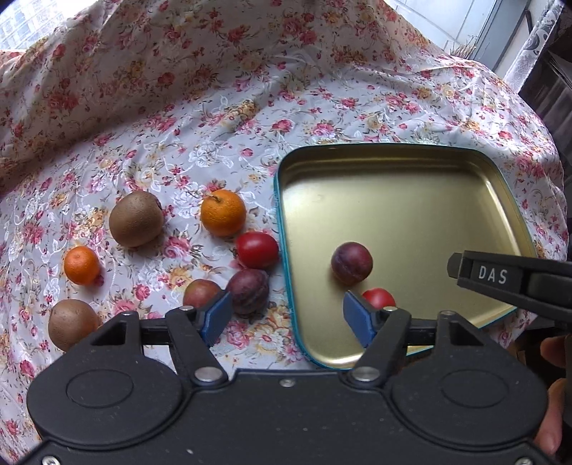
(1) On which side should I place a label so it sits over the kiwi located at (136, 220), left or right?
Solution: Left.
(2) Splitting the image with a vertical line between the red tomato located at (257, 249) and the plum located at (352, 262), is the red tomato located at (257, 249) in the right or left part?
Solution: Left.
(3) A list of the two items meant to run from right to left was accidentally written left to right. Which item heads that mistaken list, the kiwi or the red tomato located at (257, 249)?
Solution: The kiwi.
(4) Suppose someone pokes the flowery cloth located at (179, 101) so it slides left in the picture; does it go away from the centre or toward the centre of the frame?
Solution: Away from the centre.
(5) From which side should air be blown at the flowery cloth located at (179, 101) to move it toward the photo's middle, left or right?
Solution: Left.
